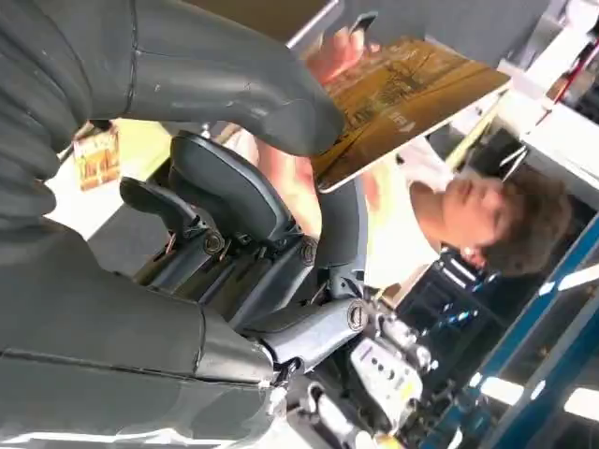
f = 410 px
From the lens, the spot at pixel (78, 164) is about 0.532m away.
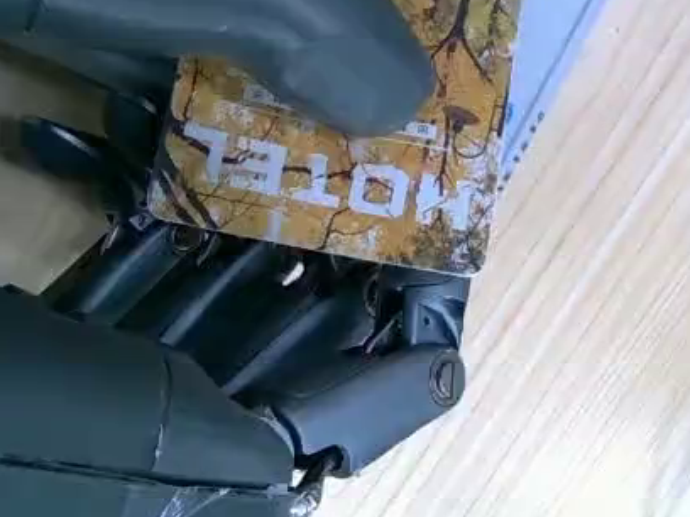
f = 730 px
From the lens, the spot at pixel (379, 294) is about 0.137m away.
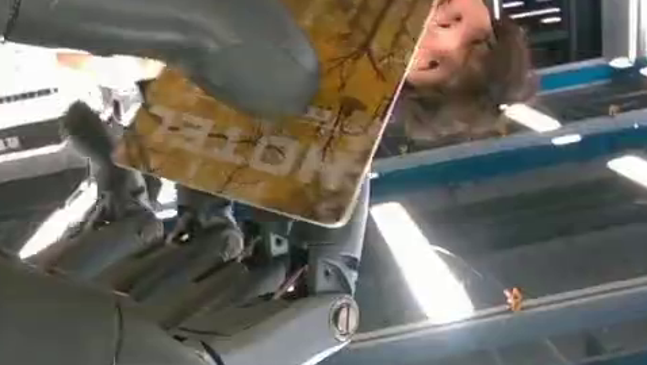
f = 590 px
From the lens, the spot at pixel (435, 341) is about 2.704m away.
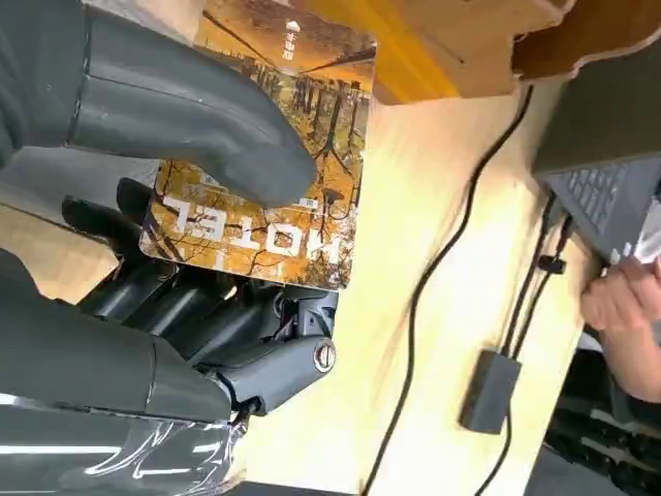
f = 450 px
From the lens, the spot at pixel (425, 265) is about 0.367m away.
